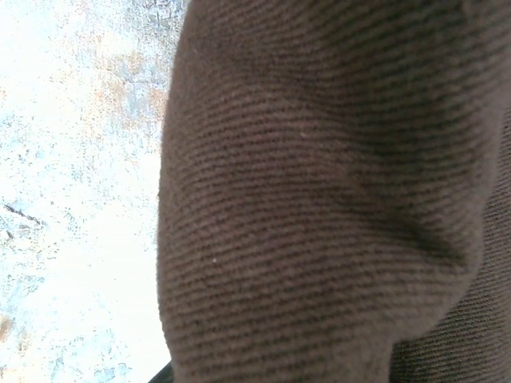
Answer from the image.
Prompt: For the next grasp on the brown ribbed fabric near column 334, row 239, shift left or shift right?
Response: Right.

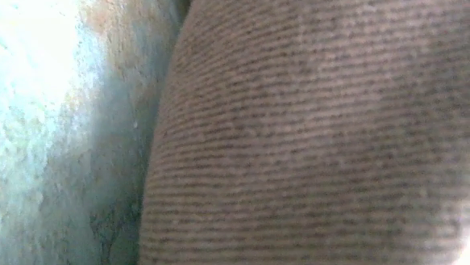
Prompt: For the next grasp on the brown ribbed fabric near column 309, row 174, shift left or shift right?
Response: Right.

